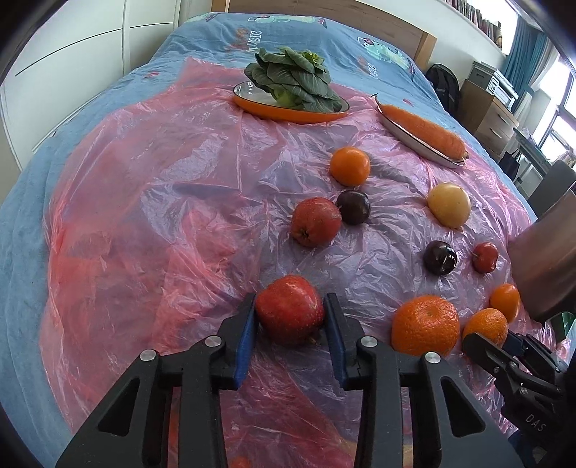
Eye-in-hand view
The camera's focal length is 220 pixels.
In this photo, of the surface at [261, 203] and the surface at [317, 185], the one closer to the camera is the surface at [261, 203].
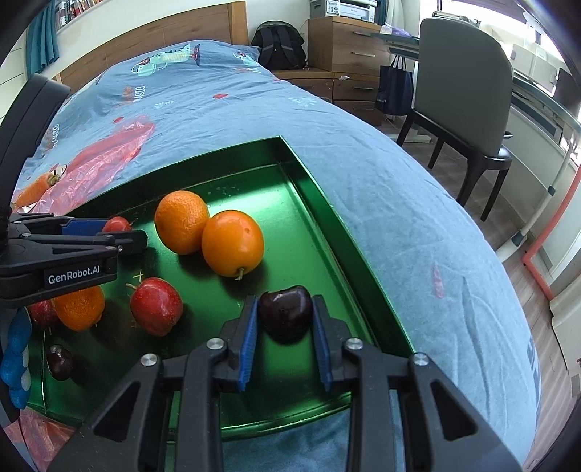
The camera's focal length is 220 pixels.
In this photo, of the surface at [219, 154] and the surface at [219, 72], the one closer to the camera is the surface at [219, 154].
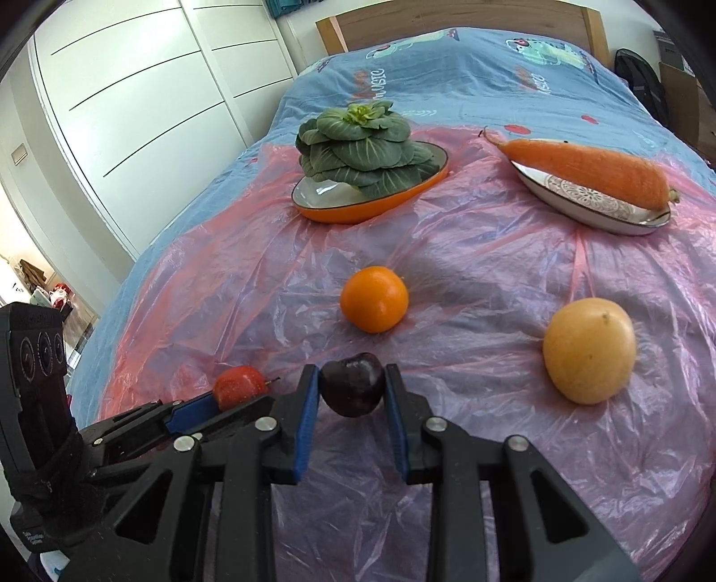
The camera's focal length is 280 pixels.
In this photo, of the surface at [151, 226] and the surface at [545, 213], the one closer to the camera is the surface at [545, 213].
